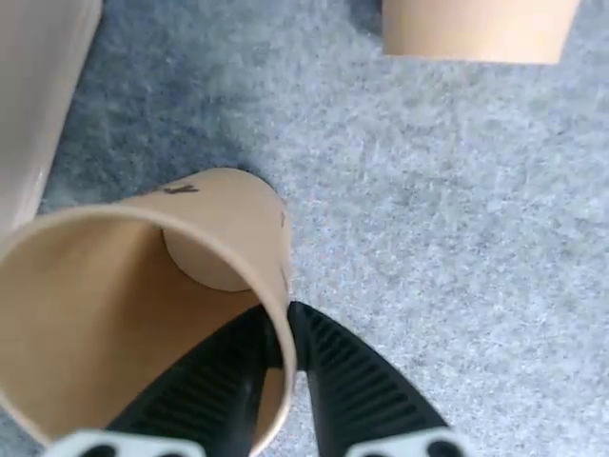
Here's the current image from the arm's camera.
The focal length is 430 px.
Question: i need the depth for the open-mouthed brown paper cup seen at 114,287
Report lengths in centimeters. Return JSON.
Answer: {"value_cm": 14.4}

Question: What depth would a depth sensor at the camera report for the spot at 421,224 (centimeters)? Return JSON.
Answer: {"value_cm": 18.2}

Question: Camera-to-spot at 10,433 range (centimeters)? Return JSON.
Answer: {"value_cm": 21.1}

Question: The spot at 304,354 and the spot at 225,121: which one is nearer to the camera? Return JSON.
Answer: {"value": "spot at 304,354"}

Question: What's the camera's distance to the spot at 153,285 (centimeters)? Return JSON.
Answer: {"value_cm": 16.2}

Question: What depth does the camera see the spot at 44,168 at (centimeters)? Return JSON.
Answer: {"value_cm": 17.2}

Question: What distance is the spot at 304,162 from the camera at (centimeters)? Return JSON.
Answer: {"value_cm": 17.4}

